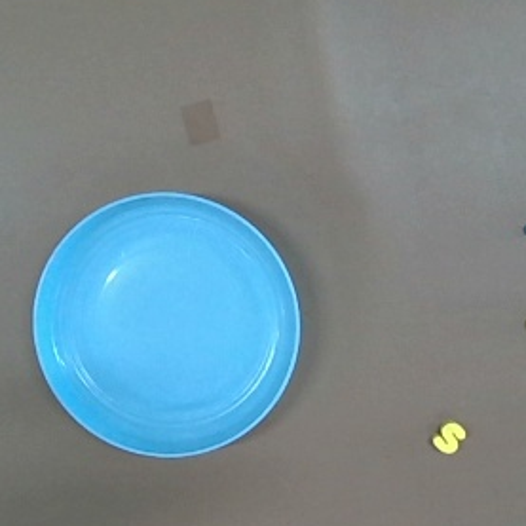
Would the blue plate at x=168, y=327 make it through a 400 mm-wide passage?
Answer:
Yes
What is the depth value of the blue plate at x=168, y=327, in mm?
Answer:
563 mm
